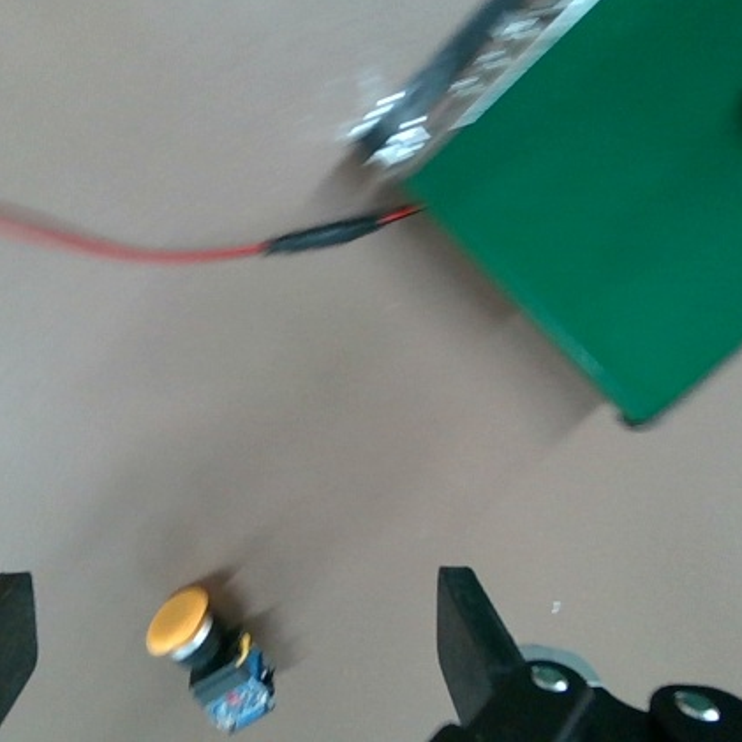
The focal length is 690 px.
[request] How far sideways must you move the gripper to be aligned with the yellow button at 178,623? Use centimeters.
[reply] Left: 4.7 cm.
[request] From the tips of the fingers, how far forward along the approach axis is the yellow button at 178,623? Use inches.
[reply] 7.6 in.
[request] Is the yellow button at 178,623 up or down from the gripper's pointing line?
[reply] Down.
